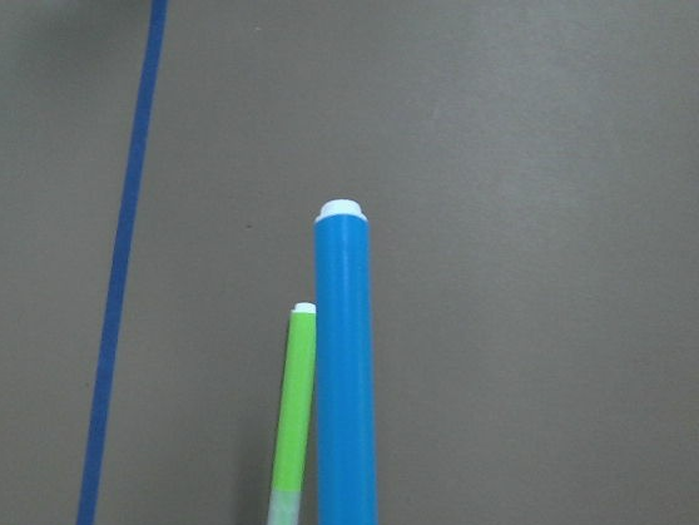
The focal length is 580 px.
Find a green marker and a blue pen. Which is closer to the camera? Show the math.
Green marker: pixel (300, 362), depth ≈ 30.4 cm
Blue pen: pixel (346, 456), depth ≈ 14.8 cm
Depths: 14.8 < 30.4
Closer to the camera: blue pen
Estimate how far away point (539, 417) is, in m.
0.298
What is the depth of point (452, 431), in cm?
30.1
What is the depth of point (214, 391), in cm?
31.8
